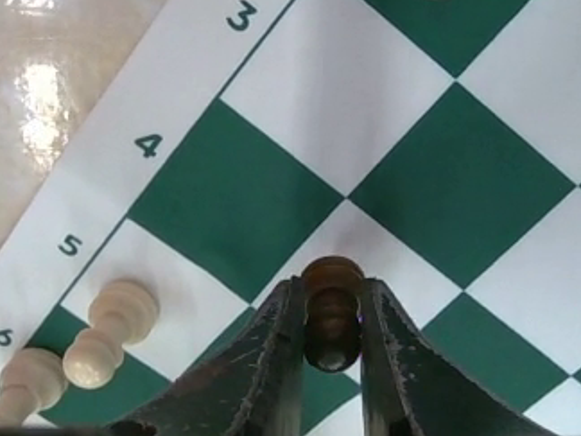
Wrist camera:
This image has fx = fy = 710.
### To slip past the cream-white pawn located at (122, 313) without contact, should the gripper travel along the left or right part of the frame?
right

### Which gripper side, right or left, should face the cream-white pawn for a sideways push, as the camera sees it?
left

